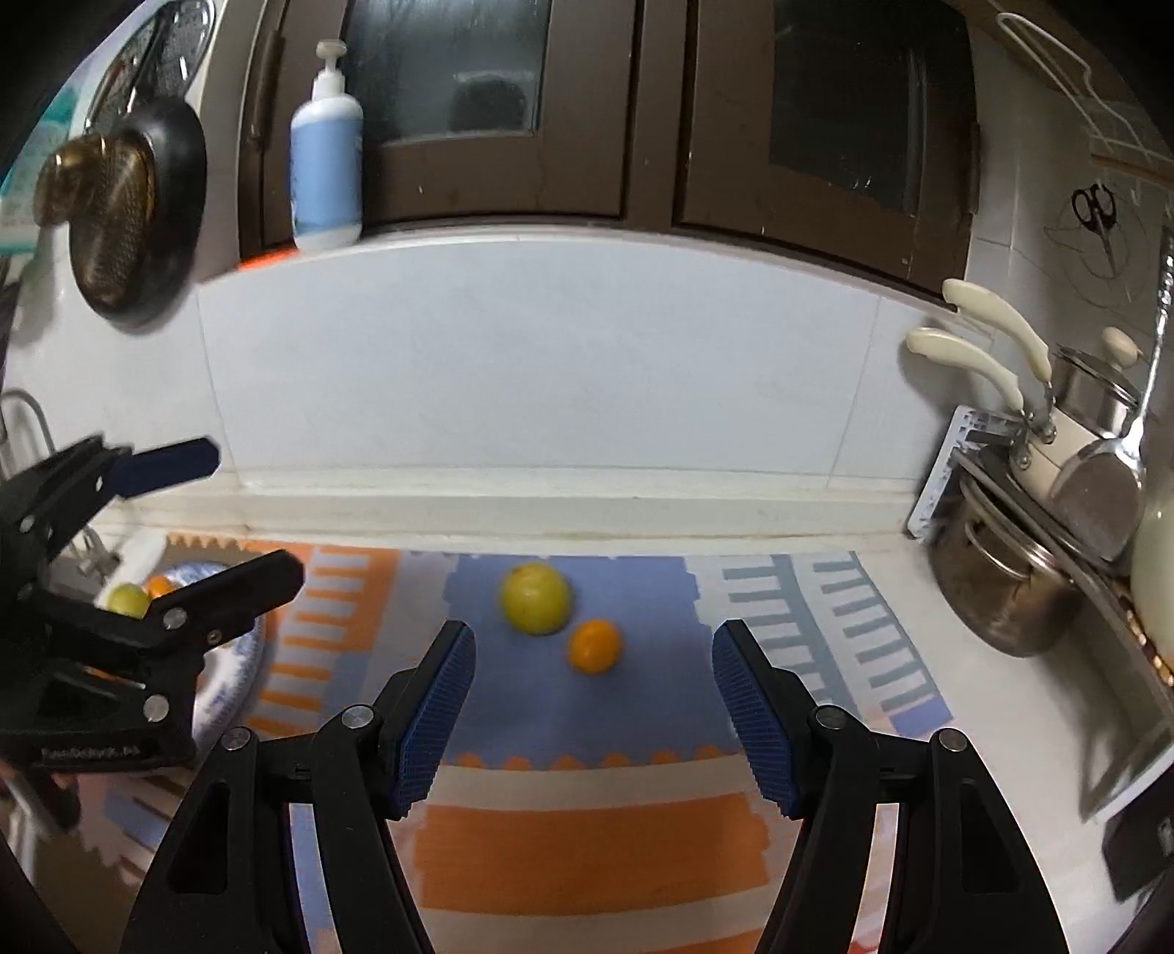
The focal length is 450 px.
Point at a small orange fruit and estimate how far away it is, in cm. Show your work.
Location: (595, 645)
Opposite edges: (588, 674), (602, 620)
Apparent size = sqrt((602 - 588)^2 + (674 - 620)^2) = 56 px
Actual size: about 3.6 cm
Depth = focal length * actual size / apparent size = 450 * 3.6 / 56 = 28.9 cm
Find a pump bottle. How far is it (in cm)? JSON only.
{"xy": [326, 162], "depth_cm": 21.6}
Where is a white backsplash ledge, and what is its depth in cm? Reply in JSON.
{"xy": [552, 508], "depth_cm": 38.0}
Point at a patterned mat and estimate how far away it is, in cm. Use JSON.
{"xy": [587, 820], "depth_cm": 19.8}
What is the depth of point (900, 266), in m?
0.340
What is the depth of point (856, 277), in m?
0.339
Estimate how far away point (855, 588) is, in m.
0.352
